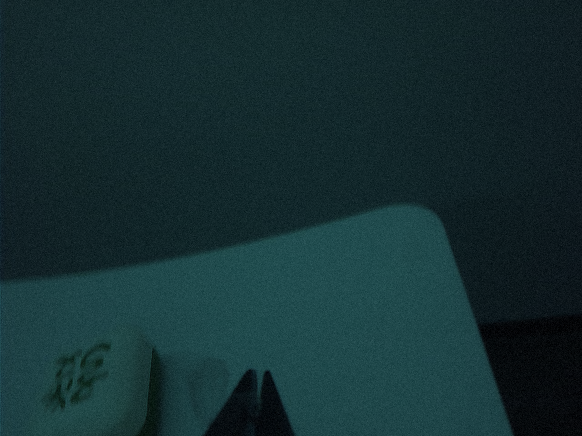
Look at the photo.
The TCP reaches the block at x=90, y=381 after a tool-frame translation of 150 millimeters to the left, 189 millimeters down and 138 millimeters forward.
